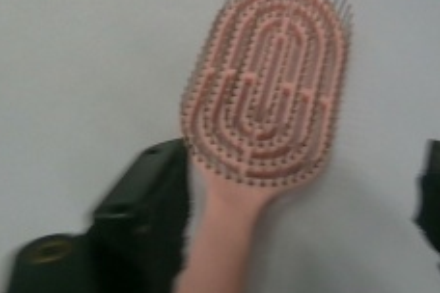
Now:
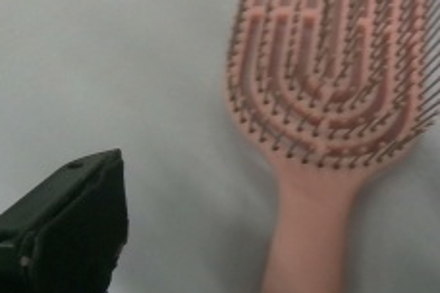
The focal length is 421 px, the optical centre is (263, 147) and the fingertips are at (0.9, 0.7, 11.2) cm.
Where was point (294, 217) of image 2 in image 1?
[214, 216]
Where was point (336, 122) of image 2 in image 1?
[257, 153]
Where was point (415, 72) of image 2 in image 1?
[322, 122]
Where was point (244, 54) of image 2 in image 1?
[197, 101]
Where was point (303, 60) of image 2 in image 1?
[240, 108]
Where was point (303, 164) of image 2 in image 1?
[227, 180]
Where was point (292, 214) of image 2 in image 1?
[213, 214]
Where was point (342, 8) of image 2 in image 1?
[274, 74]
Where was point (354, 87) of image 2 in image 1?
[275, 130]
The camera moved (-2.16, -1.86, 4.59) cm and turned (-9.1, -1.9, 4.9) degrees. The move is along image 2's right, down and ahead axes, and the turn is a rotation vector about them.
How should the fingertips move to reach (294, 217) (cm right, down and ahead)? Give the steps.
Same point in image 1: (214, 216)
Lens distortion: small
With the camera's turn undone = (214, 216) rotated by (9.1, 1.9, -4.9) degrees = (232, 152)
Disparity in y = 152 - 217 = -65 px
Pixels from centre = 152 - 147 = 5 px
Depth = (focal length * move down - pixels from centre * move ahead) / disparity = (421 * (-1.86) - 5 * 4.59) / (-65) = (-783.06 - 22.95) / (-65) = -806.01 / (-65) = 12.4 cm
Right of the camera = (x - centre x) * depth / focal length = (294 - 263) * 12.4 / 421 = 0.9 cm
Down from the camera = (y - centre y) * depth / focal length = (217 - 147) * 12.4 / 421 = 2.1 cm
Offset = (right, down, depth) - fingertips = (0.9, 2.1, 12.4) - (0.9, 0.7, 11.2) = (0.0, 1.4, 1.2) cm
Is that point where the fingertips would close? maybe
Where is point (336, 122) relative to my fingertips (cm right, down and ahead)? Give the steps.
Same point in image 1: (257, 153)
Lens distortion: small
With the camera's turn undone = (257, 153) rotated by (9.1, 1.9, -4.9) degrees = (269, 86)
Disparity in x = 269 - 336 = -67 px
Pixels from centre = 269 - 263 = 6 px
Depth = (focal length * move right - pixels from centre * move ahead) / disparity = (421 * (-2.16) - 6 * 4.59) / (-67) = (-909.36 - 27.54) / (-67) = -936.9 / (-67) = 14.0 cm
Right of the camera = (x - centre x) * depth / focal length = (336 - 263) * 14.0 / 421 = 2.4 cm
Down from the camera = (y - centre y) * depth / focal length = (122 - 147) * 14.0 / 421 = -0.8 cm
Offset = (right, down, depth) - fingertips = (2.4, -0.8, 14.0) - (0.9, 0.7, 11.2) = (1.5, -1.5, 2.8) cm
Is that point where the fingertips would close? no
